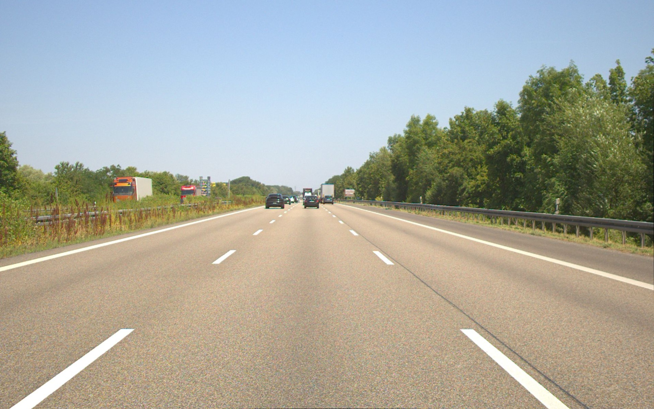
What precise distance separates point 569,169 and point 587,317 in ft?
118

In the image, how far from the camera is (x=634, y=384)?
960cm

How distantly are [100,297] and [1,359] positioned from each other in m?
6.52

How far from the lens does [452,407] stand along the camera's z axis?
860 cm

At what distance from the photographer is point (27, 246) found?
29.3 metres

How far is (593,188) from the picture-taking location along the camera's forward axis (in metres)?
47.5

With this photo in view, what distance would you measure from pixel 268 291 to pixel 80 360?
7.72m

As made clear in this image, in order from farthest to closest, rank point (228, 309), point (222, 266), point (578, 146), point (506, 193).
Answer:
point (506, 193) → point (578, 146) → point (222, 266) → point (228, 309)

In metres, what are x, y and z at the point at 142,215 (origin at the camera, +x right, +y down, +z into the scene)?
(-7.68, 0.64, 49.28)

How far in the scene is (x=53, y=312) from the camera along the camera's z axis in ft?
49.5

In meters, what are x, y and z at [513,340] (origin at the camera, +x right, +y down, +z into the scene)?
(2.02, 1.48, 12.46)

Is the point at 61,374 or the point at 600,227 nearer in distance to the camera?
the point at 61,374

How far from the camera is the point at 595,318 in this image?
14738 millimetres

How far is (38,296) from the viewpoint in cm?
1720

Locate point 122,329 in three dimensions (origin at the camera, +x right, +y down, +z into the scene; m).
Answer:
(-2.29, 1.45, 13.21)

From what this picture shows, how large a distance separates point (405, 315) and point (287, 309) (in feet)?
5.33

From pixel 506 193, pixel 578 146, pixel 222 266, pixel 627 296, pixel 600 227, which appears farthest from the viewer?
pixel 506 193

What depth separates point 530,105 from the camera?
63326 millimetres

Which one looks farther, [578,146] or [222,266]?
[578,146]

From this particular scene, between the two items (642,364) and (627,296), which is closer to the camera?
(642,364)

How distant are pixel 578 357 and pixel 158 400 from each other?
4.47 m

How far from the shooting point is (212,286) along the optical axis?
62.9 feet

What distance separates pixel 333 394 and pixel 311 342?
3246 mm
